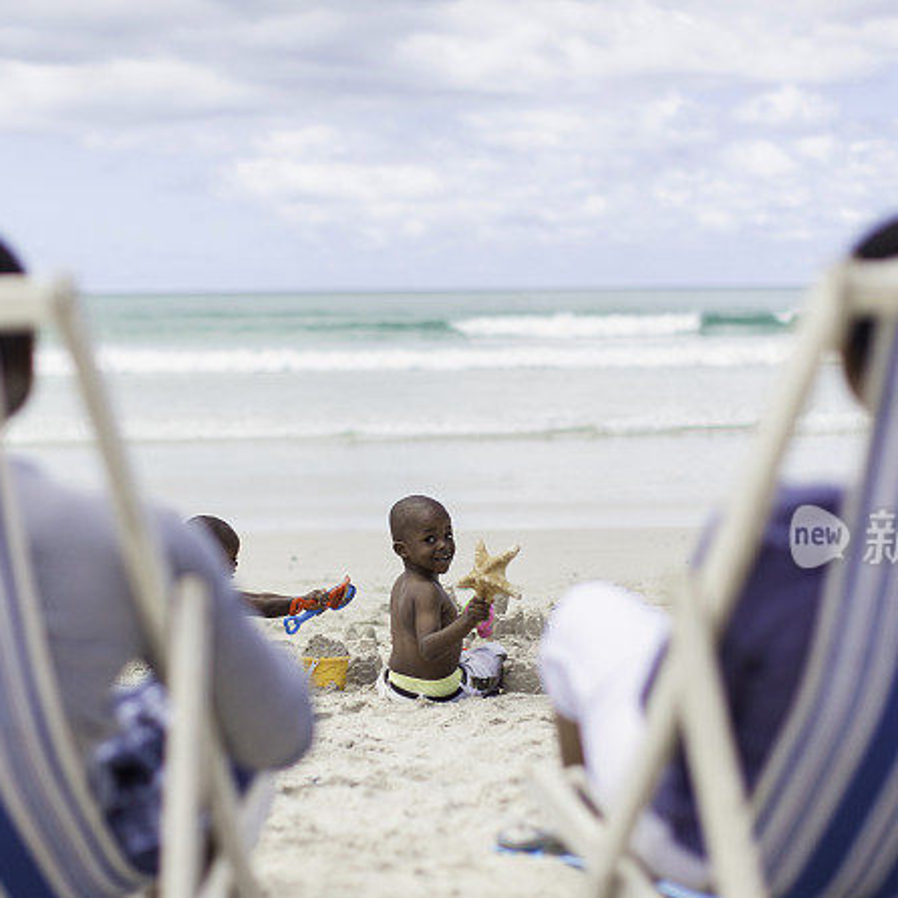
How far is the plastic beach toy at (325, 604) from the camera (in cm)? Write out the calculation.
Edge pixels: (285, 632), (354, 585)
True size ≈ 29.9 cm
Size in pixels = √((354 - 285)² + (632 - 585)²) = 83 px
Focal length ≈ 1400 px
Depth = focal length × true size / size in pixels = 1400 × 29.9 / 83 = 504.3 cm
